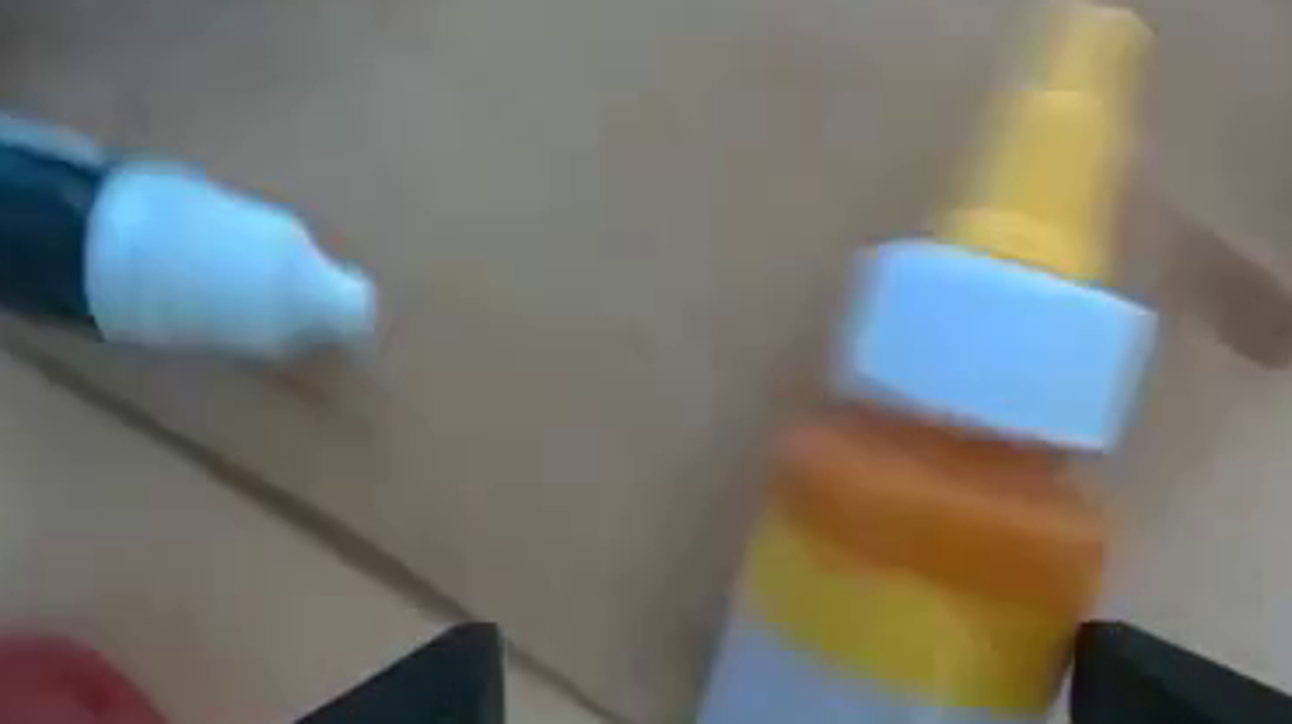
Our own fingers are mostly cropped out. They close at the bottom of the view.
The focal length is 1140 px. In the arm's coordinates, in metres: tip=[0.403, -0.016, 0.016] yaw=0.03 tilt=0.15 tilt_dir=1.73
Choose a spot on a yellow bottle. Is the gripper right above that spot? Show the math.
Yellow bottle: at (908, 708)
Where the gripper would land: (817, 688)
Offset right in the picture ~ 0.009 m
Offset up in the picture ~ -0.001 m
Picture right, in the arm's axes = (cos(yaw), sin(yaw)) = (cos(0.03), sin(0.03)) = (1.000, 0.030)
Picture up, in the arm's axes = (-sin(yaw), cos(yaw)) = (-0.030, 1.000)
Move = offset right * picture right + offset up * picture up = 0.009 * (1.000, 0.030) + (-0.001) * (-0.030, 1.000) = (0.009, -0.001) m
New position = tip + move = (0.403, -0.016) + (0.009, -0.001) = (0.412, -0.017) m
Length of the move = sqrt(0.009**2 + (-0.001)**2) = 0.009 m
Lined up (within 0.02 m)? 0.009 < 0.02, so yes
